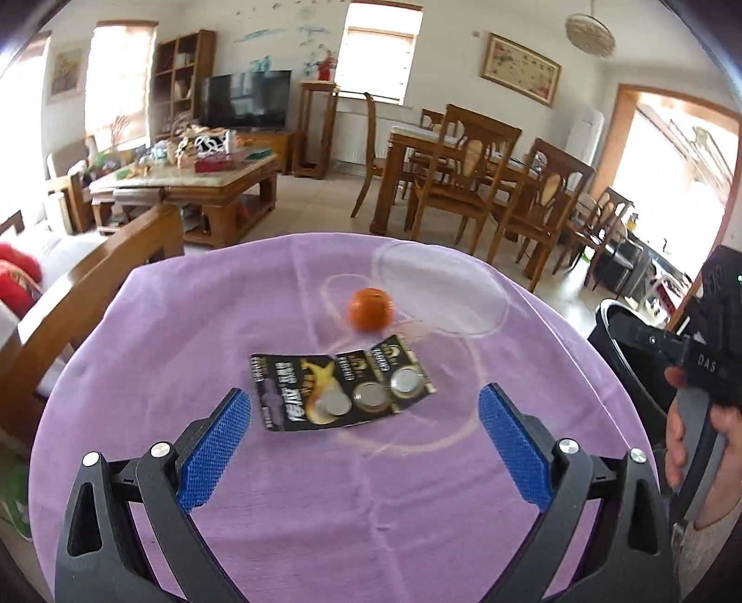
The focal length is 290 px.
- the small orange fruit at column 370, row 309 breadth: 4cm.
- farthest of the counter at column 325, row 487 and the black battery card at column 341, row 390: The black battery card.
- true distance the small orange fruit at column 370, row 309 to the black battery card at column 341, row 390: 7cm.
- the small orange fruit at column 370, row 309 depth: 23cm.
